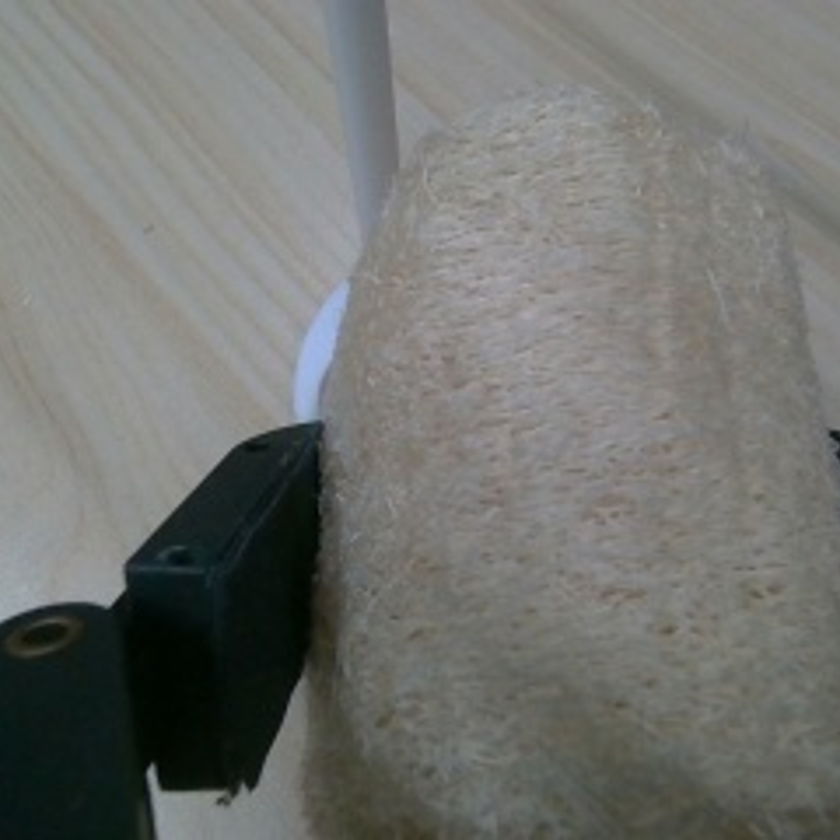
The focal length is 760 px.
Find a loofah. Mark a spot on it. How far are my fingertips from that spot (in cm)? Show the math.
Where the fingertips would meet: pixel (552, 464), depth: about 11.2 cm
Loofah: pixel (600, 673), depth: about 6.5 cm
Forward = object depth - fingertip depth = 6.5 - 11.2 = -4.7 cm
Right of the fingertips: about 0.0 cm
Down from the fingertips: about 1.5 cm
Straight-line distance = sqrt(forward^2 + right^2 + down^2) = sqrt((-4.7)^2 + 0.0^2 + 1.5^2) = 4.9 cm
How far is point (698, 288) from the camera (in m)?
0.085
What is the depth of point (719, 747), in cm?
6.3
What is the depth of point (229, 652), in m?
0.067
